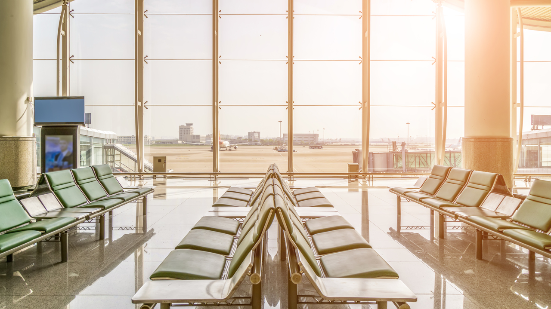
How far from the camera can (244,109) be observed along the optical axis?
909cm

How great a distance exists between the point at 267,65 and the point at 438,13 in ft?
18.3

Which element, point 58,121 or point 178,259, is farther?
point 58,121

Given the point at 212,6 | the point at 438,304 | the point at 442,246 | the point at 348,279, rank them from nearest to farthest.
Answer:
the point at 348,279
the point at 438,304
the point at 442,246
the point at 212,6

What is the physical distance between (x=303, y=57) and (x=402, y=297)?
8.47 meters

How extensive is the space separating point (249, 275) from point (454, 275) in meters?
2.20

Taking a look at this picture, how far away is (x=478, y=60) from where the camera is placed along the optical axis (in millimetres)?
5527

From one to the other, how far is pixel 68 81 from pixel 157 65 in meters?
2.68

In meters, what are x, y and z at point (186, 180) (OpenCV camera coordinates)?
(-2.92, 0.84, 9.41)

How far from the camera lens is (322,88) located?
30.0 feet

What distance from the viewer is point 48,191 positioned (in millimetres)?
3891

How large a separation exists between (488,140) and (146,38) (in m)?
9.46

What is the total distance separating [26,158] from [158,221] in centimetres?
392

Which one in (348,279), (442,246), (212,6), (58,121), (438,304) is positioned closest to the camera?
(348,279)

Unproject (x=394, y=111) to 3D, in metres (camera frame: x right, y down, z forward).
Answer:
(3.79, -1.39, 9.16)

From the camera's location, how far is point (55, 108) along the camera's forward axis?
6223 millimetres

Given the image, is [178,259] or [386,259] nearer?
[178,259]

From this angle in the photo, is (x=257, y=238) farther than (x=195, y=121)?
No

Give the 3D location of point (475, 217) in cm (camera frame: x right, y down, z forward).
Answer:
(231, 73, 331)

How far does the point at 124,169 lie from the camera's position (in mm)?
9508

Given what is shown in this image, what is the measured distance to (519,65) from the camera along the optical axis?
8.81 meters

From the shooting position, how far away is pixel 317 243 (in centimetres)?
250

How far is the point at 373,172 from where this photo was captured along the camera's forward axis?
9.26m
